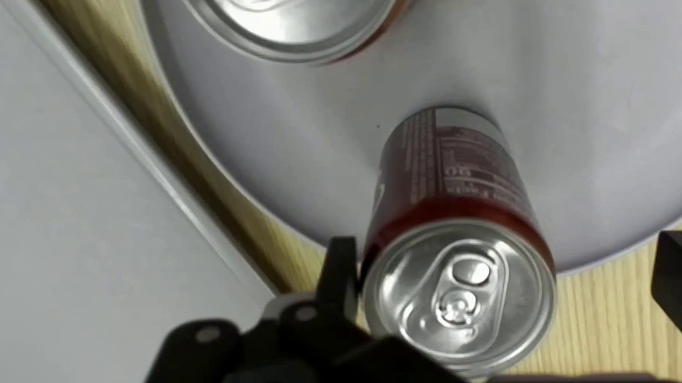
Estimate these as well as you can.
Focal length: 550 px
Looking through the camera, point [126, 370] is about 316 mm away.
The estimated depth of point [621, 189] from the camera is 234 mm.
The depth of point [175, 202] is 270 mm.
Measured from the camera, point [124, 371] is 317 mm away.
Out of point [580, 239] and point [236, 375], the one further from the camera is point [580, 239].
The photo places point [55, 129] at a depth of 264 mm.
The direct distance between point [621, 189] and point [175, 202] works out to 205 mm.
The segment joining point [126, 370] and point [55, 129] has a length of 137 mm.
